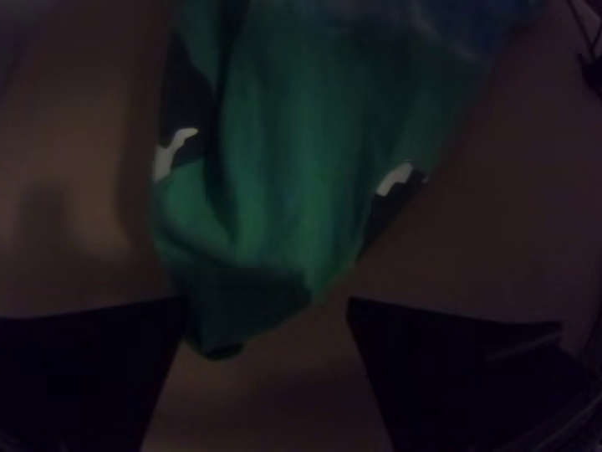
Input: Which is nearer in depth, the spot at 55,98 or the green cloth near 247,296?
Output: The green cloth near 247,296 sits closer.
